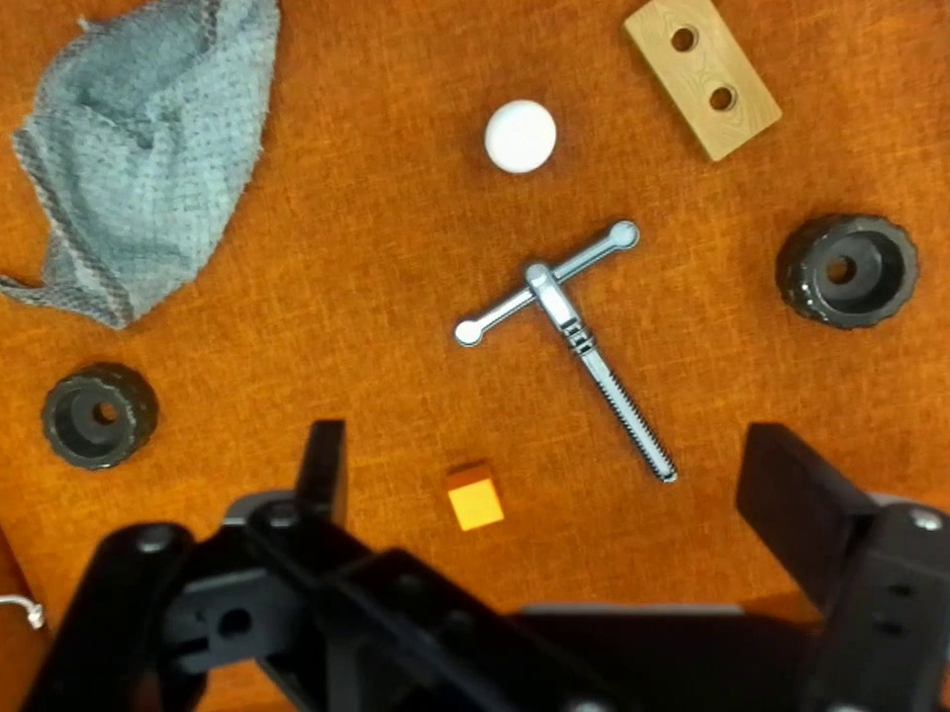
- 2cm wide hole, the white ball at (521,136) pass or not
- Nope
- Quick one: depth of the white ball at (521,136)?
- 0.355m
